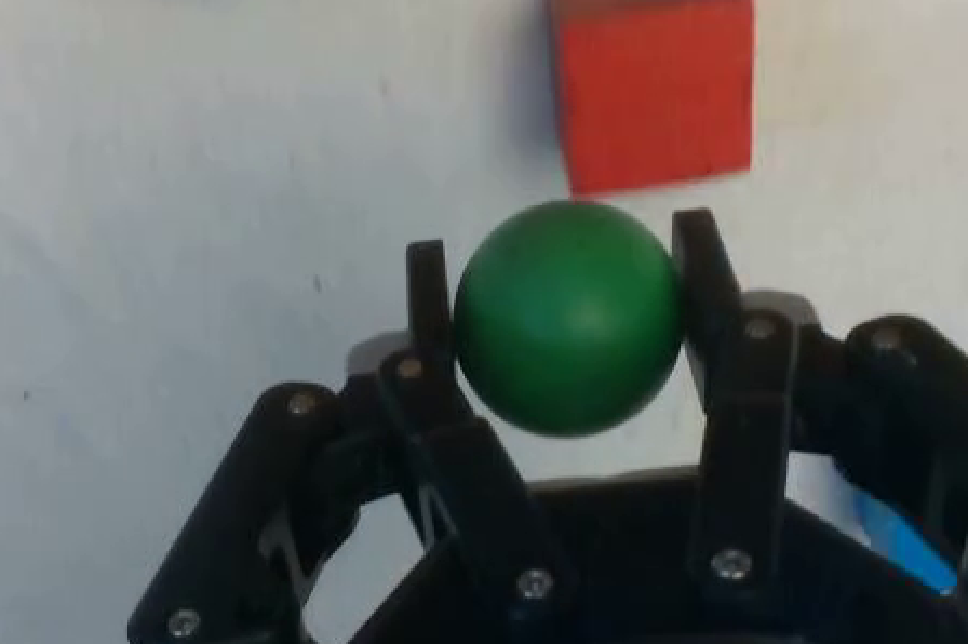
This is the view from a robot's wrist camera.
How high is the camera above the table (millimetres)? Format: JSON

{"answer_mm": 392}

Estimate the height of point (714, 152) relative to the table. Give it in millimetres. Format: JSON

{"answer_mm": 49}

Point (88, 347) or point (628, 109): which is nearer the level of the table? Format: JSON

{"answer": "point (88, 347)"}

